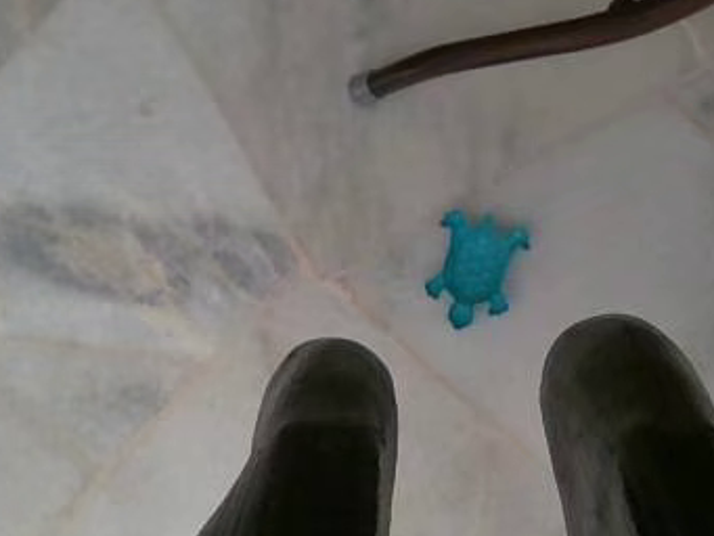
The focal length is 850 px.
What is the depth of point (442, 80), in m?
0.652
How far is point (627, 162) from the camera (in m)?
0.633
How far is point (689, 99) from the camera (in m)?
0.635
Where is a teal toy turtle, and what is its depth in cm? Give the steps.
Location: (476, 264)
Edge pixels: (462, 327), (489, 217)
Apparent span = √((489 - 462)² + (327 - 217)²) = 113 px
Physical span ≈ 8.5 cm
Distance = focal length · physical span / apparent span = 850 · 8.5 / 113 = 63.9 cm
